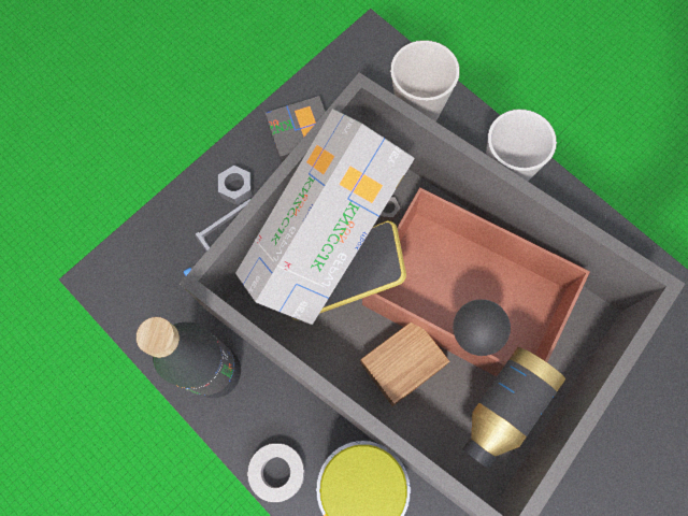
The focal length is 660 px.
1. depth from camera for pixel (458, 324)
a. 8.9 inches
b. 25.5 inches
c. 15.1 inches
b. 25.5 inches
2. Can you tell if the bottle seen at (189, 357) is closer to the camera than pixel (482, 137)?
a. No
b. Yes
b. Yes
3. How far is the bottle seen at (189, 357) located from the box seen at (294, 124)?
a. 14.0 inches
b. 8.3 inches
a. 14.0 inches
4. is pixel (116, 145) behind pixel (306, 116) depth-wise
a. No
b. Yes
b. Yes
5. Guess how far the bin seen at (474, 269) is from the lens.
a. 30.5 inches
b. 55.6 inches
a. 30.5 inches
